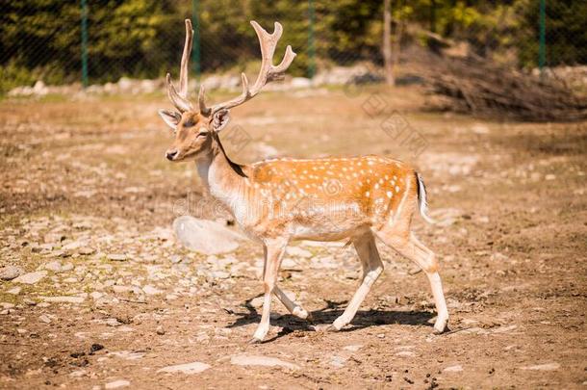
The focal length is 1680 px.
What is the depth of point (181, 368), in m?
10.72
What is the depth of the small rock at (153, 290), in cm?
1405.5
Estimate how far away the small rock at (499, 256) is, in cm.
1634.4
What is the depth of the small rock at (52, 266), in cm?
1443.0
